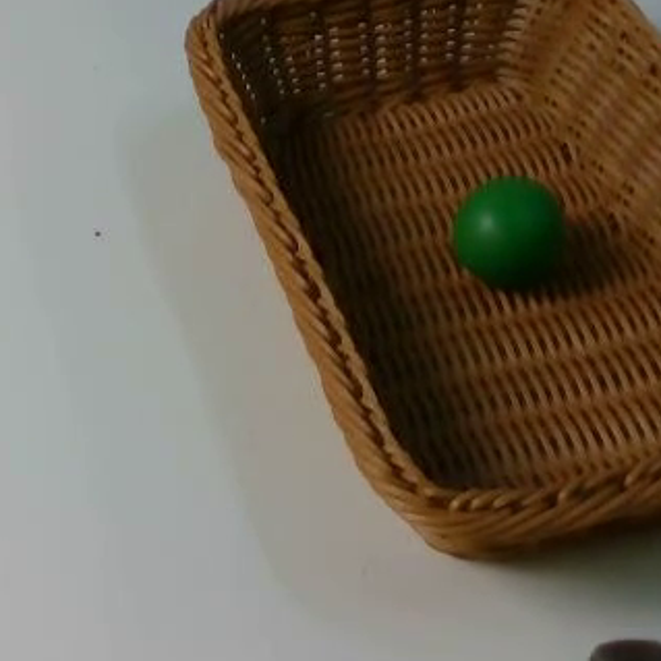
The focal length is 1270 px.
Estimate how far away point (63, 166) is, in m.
0.598
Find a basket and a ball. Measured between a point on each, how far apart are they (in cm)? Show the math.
Basket: at (286, 218), depth ≈ 48.4 cm
Ball: at (508, 231), depth ≈ 50.2 cm
Difference across the image ≈ 8.8 cm
Depth difference = 50.2 - 48.4 = 1.8 cm
Total distance = sqrt(difference across the image^2 + depth difference^2) = sqrt(8.8^2 + 1.8^2) = 9.0 cm
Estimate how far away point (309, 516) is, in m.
0.465
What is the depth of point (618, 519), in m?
0.413
